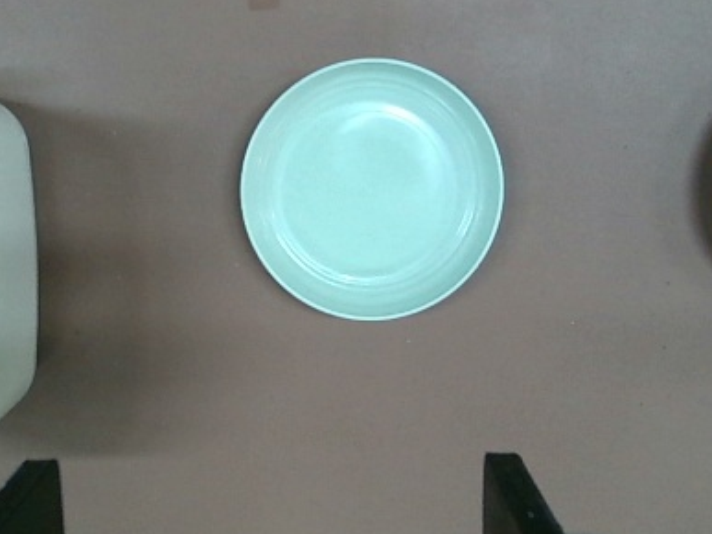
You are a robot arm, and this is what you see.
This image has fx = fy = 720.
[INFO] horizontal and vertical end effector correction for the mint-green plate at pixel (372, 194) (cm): right by 4.9; up by 3.4
